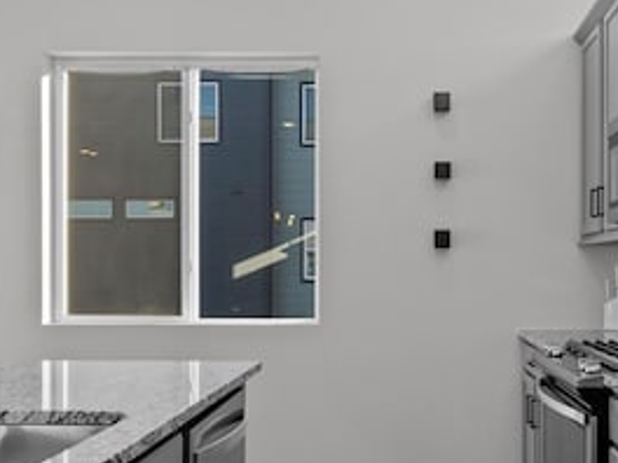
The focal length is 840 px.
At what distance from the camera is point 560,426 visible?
8.91ft

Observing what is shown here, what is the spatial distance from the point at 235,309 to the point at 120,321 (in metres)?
0.60

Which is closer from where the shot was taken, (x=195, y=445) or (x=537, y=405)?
(x=195, y=445)

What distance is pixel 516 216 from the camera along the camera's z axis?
424cm

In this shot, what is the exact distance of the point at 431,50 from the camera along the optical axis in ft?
14.2

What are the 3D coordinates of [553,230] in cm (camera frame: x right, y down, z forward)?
(126, -1, 422)

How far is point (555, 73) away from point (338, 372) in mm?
1903

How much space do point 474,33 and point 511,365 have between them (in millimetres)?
1717

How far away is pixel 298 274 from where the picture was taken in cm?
452

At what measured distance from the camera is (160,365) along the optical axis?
8.90 ft

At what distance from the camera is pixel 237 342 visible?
14.5 ft

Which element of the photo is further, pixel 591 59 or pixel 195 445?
pixel 591 59

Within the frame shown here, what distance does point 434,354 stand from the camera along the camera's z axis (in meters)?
4.27

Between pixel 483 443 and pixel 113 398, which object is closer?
pixel 113 398

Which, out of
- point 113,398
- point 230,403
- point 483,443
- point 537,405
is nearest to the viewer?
point 113,398

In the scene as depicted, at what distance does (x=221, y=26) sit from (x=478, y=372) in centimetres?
223

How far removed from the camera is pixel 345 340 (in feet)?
14.2

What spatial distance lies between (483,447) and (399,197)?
1352mm

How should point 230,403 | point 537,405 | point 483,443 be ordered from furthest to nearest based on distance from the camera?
point 483,443 → point 537,405 → point 230,403

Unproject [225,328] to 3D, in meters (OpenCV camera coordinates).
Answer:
(-0.42, 0.51, 4.43)

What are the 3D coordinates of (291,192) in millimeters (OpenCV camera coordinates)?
(-83, -203, 4555)

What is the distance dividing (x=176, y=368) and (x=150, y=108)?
2.35 m

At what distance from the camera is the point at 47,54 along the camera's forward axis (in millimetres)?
4588
